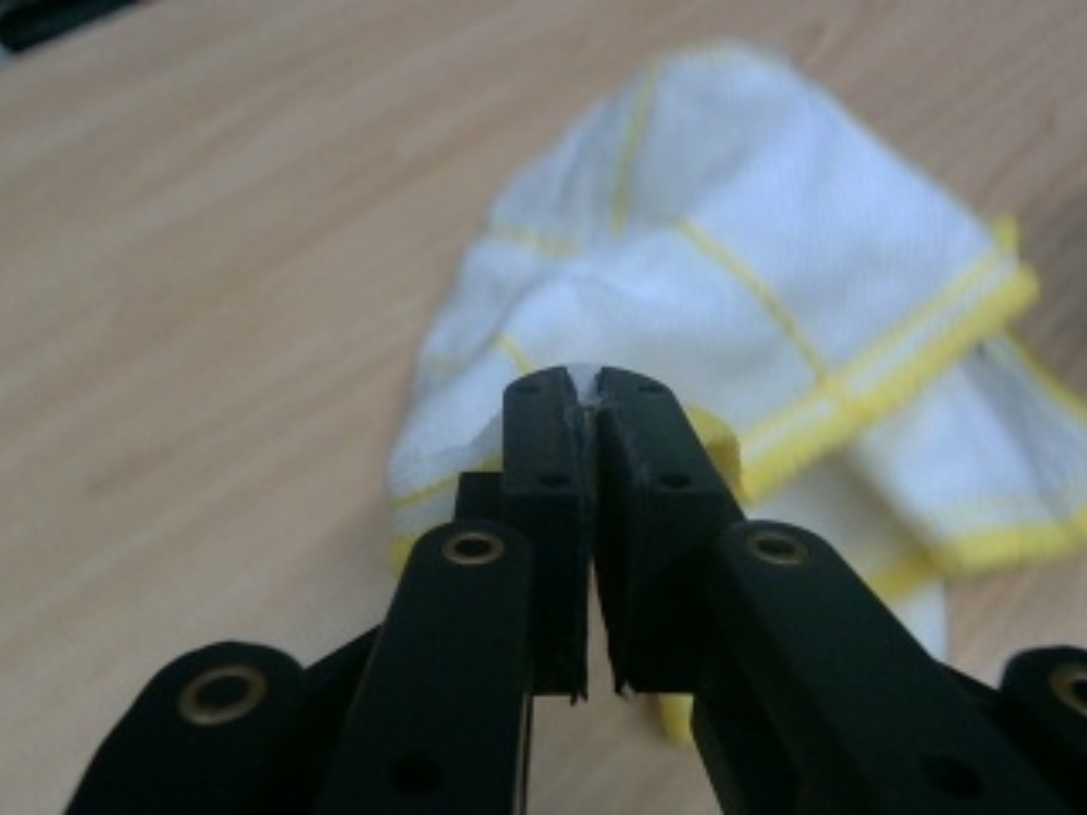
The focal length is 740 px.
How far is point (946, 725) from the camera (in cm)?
4.9
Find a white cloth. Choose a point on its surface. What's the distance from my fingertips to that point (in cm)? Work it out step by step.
Where the fingertips would meet: at (576, 457), depth ~ 11.4 cm
White cloth: at (742, 256), depth ~ 13.7 cm
Forward = object depth - fingertip depth = 13.7 - 11.4 = 2.3 cm
Right of the fingertips ~ 3.3 cm
Down from the fingertips ~ -3.6 cm
Distance = sqrt(forward**2 + right**2 + down**2) = sqrt(2.3**2 + 3.3**2 + (-3.6)**2) = 5.4 cm
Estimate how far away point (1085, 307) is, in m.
0.199
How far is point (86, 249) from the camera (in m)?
0.253
